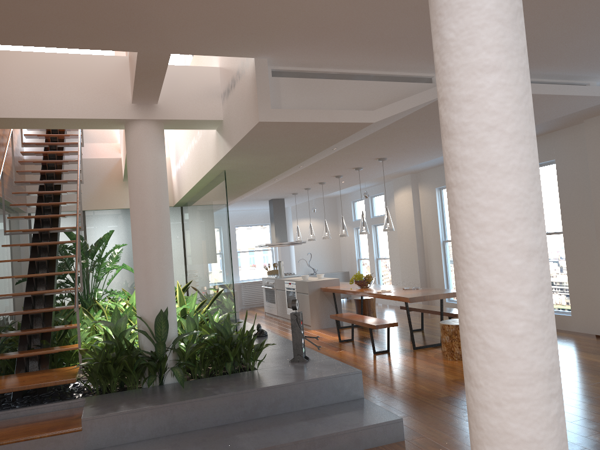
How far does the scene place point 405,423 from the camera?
3.94 m

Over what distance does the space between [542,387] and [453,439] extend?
337cm

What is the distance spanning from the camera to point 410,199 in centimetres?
1031

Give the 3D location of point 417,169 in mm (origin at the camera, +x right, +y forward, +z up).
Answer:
(2181, 9647, 1039)

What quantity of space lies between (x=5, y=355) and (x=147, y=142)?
2.16 metres

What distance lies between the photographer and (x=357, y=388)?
4.17 metres

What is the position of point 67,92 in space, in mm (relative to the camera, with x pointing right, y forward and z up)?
(-1869, 4170, 1060)

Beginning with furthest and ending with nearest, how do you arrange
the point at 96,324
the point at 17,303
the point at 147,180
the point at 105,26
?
the point at 17,303 → the point at 96,324 → the point at 147,180 → the point at 105,26

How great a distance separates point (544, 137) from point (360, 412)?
521 centimetres

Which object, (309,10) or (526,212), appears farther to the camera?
(309,10)

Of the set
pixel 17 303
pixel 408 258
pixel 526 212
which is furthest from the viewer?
pixel 408 258

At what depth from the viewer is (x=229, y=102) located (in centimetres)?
433

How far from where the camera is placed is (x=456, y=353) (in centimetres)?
584

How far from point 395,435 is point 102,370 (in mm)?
2349

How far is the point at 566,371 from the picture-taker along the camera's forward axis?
5.02 meters

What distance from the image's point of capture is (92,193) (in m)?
8.20

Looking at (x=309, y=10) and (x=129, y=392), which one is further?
(x=129, y=392)

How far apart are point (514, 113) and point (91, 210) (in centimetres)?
838

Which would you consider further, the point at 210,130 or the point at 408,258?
the point at 408,258

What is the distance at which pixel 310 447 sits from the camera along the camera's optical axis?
3.38 m

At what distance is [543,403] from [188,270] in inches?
318

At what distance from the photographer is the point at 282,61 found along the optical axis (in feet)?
12.0

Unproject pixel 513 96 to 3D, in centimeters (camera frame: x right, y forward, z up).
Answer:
(24, 58, 14)
